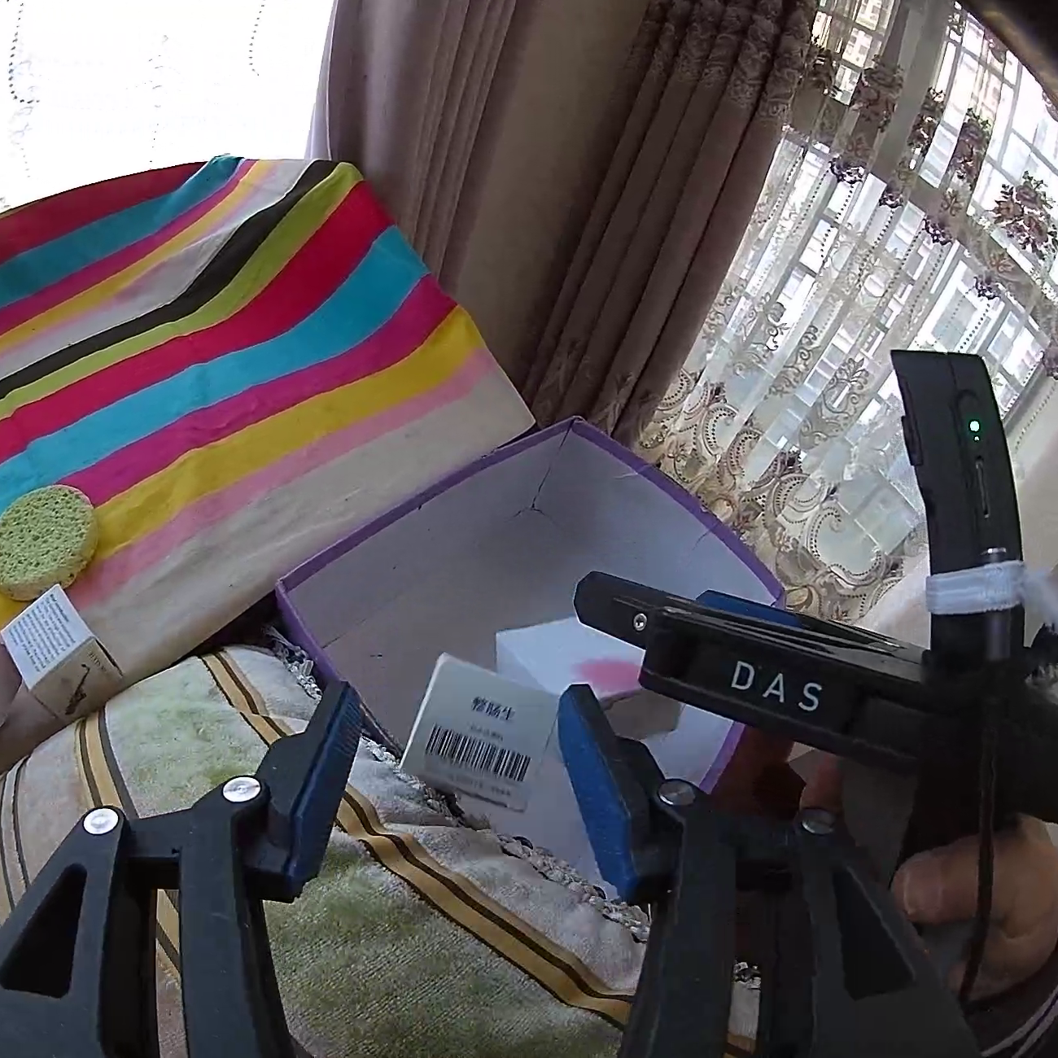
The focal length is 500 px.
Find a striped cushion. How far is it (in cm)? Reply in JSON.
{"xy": [384, 937], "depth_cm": 9.2}
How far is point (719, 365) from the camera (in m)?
0.900
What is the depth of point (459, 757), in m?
0.113
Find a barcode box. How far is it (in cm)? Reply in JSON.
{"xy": [476, 745], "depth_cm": 11.4}
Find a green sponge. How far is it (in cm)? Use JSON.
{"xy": [42, 542], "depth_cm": 20.7}
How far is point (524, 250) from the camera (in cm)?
79.1
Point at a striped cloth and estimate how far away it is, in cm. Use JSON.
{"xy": [140, 367], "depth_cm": 33.9}
